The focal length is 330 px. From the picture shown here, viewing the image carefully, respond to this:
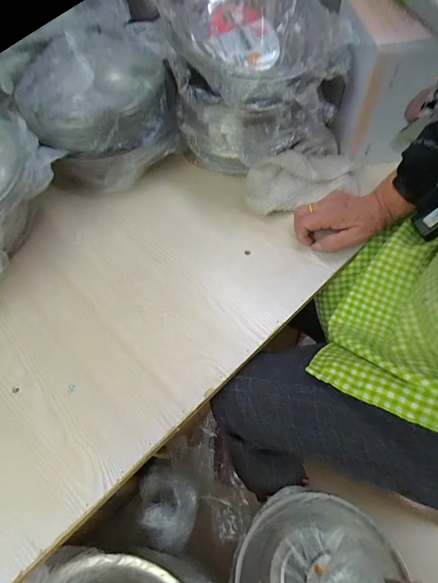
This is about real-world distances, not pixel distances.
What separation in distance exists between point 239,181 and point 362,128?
198mm

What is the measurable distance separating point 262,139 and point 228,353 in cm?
29.3

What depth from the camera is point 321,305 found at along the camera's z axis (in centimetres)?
48.9

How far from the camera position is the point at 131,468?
334mm

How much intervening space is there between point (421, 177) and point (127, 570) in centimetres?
71.1

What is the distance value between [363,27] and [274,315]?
0.383 metres

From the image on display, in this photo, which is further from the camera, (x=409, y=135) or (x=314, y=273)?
(x=409, y=135)

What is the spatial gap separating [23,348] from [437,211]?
1.724 ft

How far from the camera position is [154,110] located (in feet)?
1.622

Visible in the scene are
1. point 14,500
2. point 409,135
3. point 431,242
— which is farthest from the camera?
point 409,135

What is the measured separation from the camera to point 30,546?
1.019ft

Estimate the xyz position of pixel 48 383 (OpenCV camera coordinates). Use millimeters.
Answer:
(-201, 109, 392)

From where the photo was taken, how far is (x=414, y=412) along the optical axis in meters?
0.277

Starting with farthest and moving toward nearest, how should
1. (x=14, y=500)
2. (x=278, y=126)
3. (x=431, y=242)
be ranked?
(x=278, y=126) → (x=431, y=242) → (x=14, y=500)

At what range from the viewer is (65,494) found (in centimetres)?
33.1

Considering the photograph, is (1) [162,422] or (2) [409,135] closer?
(1) [162,422]

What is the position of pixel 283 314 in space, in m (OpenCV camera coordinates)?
(0.080, 0.028, 0.412)

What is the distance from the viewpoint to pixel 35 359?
40.7 centimetres

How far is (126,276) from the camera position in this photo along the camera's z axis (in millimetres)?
460

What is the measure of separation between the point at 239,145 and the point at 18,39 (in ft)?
2.071

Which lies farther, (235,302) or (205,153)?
(205,153)

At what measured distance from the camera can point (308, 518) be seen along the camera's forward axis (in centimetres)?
65.6

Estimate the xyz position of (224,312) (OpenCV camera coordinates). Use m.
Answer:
(0.007, 0.027, 0.428)
